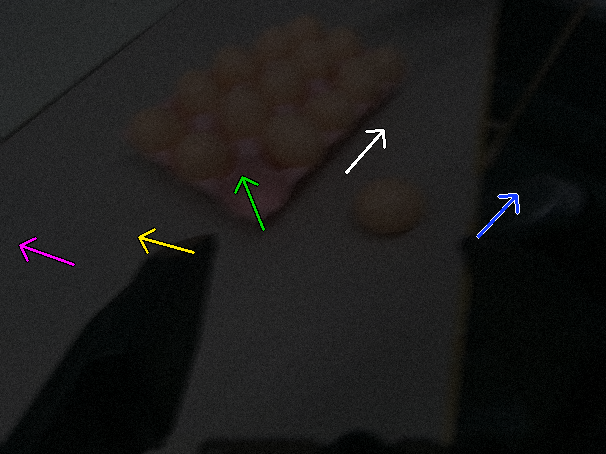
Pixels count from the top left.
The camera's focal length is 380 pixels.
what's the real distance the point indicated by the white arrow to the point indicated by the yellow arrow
22.1 centimetres

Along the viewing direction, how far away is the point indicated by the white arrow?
33.4 centimetres

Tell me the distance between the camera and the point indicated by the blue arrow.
48.9 centimetres

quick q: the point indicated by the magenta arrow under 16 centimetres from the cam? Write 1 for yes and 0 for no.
0

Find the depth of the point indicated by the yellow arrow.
25.2 centimetres

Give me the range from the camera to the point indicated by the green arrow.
26.6 centimetres

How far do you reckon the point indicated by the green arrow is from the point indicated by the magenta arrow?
15.3 centimetres

